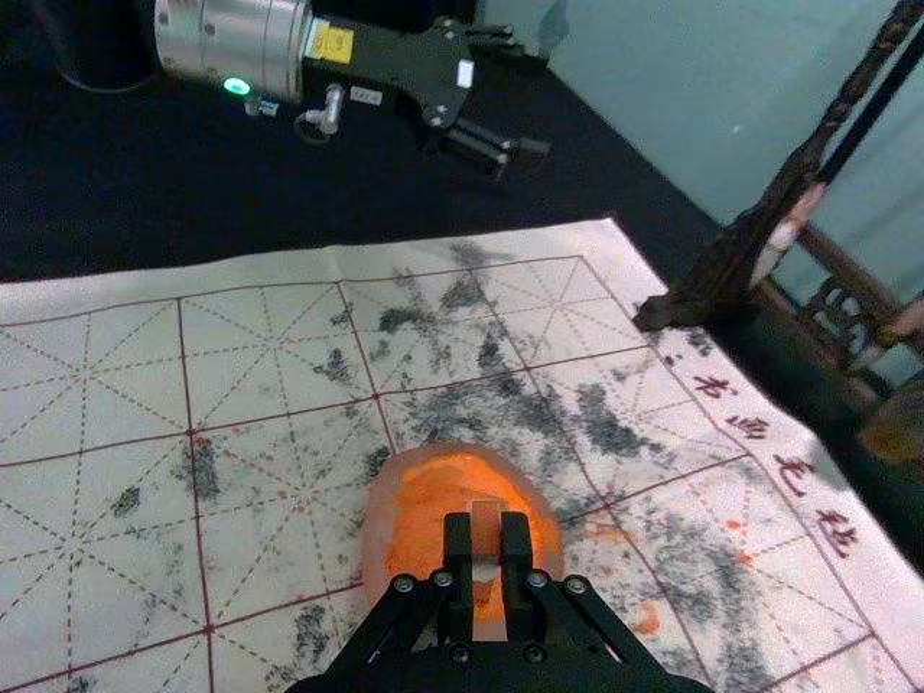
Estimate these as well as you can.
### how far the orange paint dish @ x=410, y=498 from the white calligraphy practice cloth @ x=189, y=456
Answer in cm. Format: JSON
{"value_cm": 11.3}

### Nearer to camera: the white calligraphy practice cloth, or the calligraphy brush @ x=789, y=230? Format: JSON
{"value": "white calligraphy practice cloth"}

